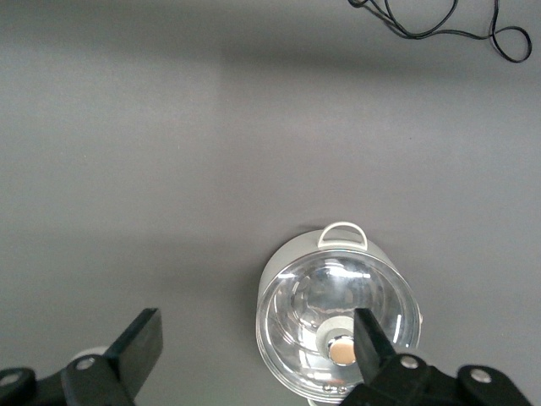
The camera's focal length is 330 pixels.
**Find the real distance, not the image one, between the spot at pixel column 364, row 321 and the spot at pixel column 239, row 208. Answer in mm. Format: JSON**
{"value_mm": 467}

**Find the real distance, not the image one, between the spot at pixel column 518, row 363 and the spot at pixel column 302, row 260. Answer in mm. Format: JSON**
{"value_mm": 505}

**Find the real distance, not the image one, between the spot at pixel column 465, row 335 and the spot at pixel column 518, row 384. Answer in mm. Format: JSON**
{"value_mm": 147}

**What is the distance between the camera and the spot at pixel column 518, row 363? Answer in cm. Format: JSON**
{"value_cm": 62.0}

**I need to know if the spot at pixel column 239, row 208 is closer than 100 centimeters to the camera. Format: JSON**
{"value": true}

